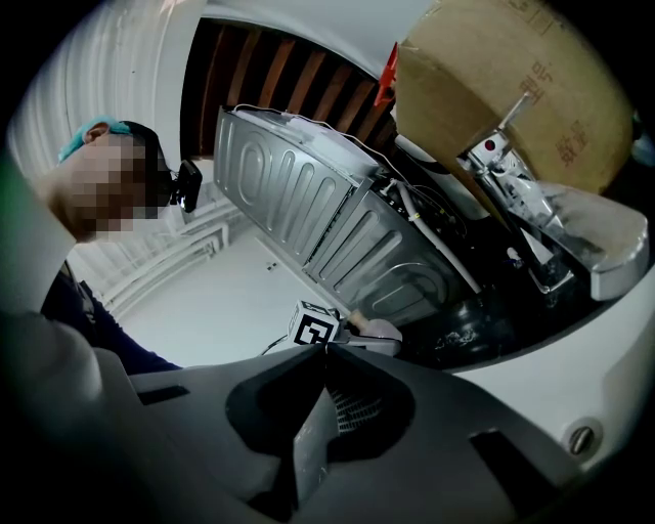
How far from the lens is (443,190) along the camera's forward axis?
89.9 centimetres

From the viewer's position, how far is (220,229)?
1.88 metres

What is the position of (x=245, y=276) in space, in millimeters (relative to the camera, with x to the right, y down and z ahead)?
(-1164, 174, 2040)

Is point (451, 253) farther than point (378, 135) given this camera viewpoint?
No

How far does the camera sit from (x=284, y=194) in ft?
1.91

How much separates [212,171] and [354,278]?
1766 millimetres

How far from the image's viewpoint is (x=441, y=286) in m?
0.45

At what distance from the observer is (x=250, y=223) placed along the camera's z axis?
254.1 cm

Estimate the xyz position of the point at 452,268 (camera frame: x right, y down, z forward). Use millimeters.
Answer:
(397, 13, 408)

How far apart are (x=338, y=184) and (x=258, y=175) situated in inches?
15.21

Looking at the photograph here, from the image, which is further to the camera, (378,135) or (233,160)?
(378,135)

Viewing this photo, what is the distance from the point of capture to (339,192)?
47.3cm

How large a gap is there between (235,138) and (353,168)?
0.58 m

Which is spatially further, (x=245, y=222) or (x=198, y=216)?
(x=245, y=222)

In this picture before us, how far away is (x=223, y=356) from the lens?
1.41 m

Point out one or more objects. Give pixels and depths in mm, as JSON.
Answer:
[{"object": "bottle", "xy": [374, 330], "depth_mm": 272}]

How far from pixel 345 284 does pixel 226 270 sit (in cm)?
197.2

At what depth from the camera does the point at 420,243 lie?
42.6 centimetres
